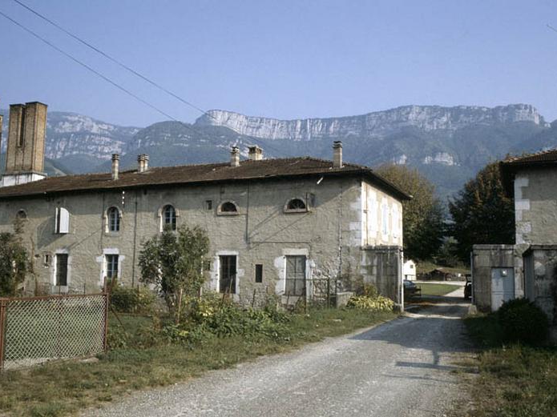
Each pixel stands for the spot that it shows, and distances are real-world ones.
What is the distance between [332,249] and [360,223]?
1554mm

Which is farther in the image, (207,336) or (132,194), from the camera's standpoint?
(132,194)

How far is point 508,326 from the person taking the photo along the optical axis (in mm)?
10380

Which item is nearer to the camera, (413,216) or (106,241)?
(106,241)

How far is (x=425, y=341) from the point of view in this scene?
1246cm

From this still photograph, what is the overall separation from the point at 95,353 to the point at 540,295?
864 centimetres

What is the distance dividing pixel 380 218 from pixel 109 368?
17366 mm

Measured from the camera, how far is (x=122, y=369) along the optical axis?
26.5 feet

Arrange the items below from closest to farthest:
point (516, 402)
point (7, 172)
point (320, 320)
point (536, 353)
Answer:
point (516, 402) < point (536, 353) < point (320, 320) < point (7, 172)

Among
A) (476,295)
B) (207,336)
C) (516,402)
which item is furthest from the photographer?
(476,295)

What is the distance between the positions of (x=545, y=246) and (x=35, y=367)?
9.62m

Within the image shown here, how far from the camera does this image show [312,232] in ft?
70.5

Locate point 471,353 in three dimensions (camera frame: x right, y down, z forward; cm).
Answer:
(396, 297, 1064)

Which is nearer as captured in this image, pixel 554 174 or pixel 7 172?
pixel 554 174

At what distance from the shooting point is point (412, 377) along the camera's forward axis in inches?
325

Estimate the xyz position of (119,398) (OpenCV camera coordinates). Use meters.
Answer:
(-2.05, 2.45, 6.58)

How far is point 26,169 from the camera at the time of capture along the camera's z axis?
3565 centimetres

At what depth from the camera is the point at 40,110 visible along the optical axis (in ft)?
121

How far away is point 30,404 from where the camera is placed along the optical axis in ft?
19.8

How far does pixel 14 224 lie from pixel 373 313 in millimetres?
19598

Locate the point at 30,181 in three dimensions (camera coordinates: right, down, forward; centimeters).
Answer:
(-1701, -187, 3476)

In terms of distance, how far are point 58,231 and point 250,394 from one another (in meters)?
22.8

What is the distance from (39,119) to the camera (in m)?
36.7
